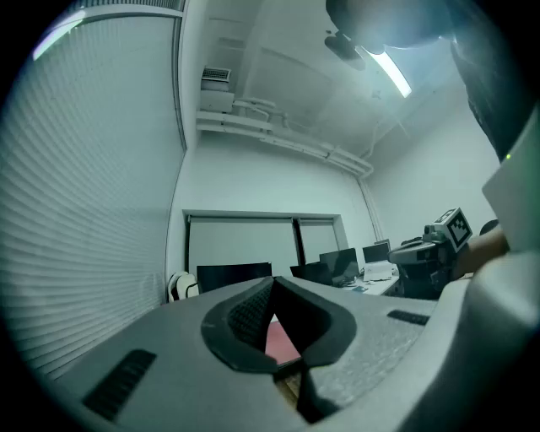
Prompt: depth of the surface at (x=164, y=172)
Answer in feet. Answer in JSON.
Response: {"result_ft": 2.5}

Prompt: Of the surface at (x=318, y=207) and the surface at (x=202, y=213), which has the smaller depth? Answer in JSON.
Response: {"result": "surface at (x=202, y=213)"}

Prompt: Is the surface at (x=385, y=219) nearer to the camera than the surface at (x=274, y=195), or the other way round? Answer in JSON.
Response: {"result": "surface at (x=274, y=195)"}

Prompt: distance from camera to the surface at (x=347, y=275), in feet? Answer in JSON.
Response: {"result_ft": 4.6}

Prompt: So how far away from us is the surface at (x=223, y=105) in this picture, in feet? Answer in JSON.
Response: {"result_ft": 4.1}

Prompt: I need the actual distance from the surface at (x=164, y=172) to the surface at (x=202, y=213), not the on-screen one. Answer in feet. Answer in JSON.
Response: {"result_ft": 2.1}

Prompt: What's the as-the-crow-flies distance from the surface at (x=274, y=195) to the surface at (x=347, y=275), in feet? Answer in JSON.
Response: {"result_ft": 4.6}

